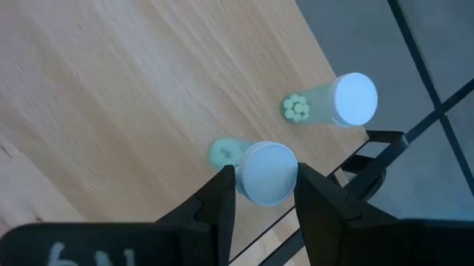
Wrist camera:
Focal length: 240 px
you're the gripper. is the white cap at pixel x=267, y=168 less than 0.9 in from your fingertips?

yes

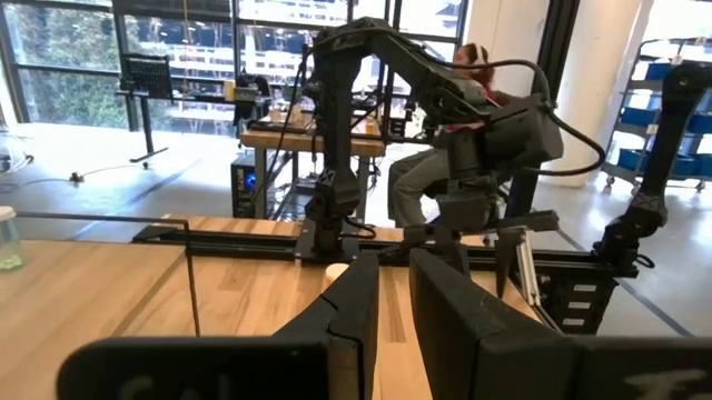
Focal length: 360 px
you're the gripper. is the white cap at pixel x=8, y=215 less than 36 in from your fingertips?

yes

